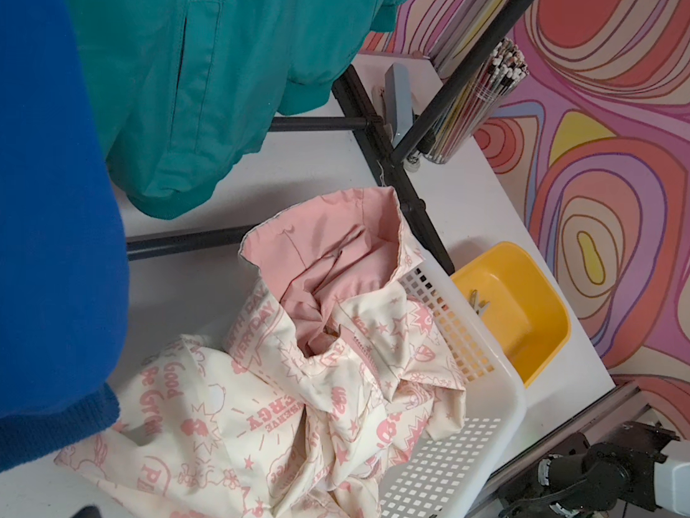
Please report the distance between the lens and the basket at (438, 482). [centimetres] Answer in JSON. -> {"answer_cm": 42.1}
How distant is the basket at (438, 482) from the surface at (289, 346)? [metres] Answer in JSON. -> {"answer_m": 0.247}
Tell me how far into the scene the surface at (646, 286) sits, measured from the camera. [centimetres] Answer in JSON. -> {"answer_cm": 74.6}
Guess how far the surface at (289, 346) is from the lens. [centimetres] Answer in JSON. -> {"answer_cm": 28.5}
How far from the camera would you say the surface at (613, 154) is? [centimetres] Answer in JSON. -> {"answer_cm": 76.5}
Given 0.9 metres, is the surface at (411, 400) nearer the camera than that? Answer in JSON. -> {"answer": true}
